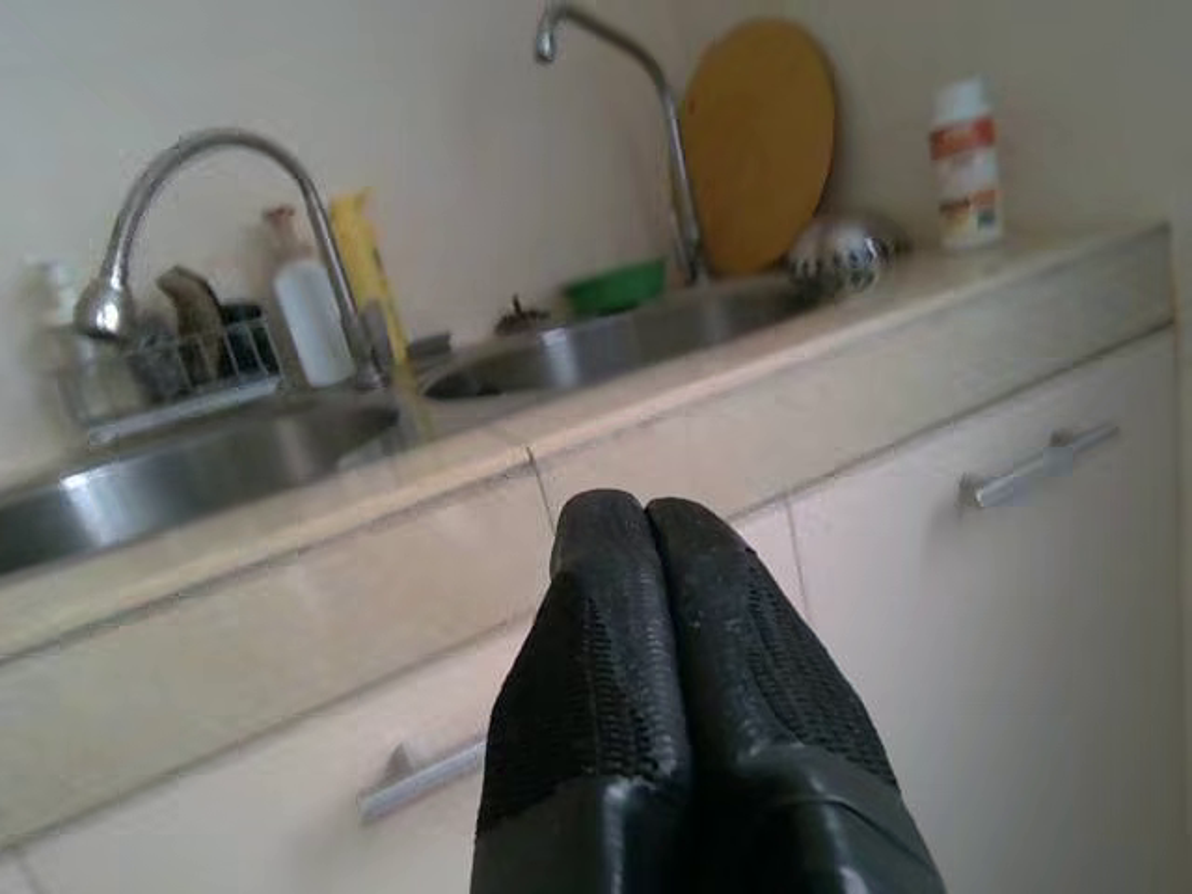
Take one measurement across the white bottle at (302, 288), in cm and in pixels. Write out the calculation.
True span ≈ 18.3 cm
Endpoints: (279, 209), (332, 384)
Span in the image = sqrt((332 - 279)^2 + (384 - 209)^2) = 183 px
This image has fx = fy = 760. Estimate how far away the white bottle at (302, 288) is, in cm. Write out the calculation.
Depth = focal length * true span / span in the image = 760 * 18.3 / 183 = 76.0 cm
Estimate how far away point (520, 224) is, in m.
0.922
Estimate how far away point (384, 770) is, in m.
0.355
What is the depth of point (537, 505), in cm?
36.3
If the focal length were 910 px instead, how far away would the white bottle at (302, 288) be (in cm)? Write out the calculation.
Depth = focal length * true span / span in the image = 910 * 18.3 / 183 = 91.0 cm
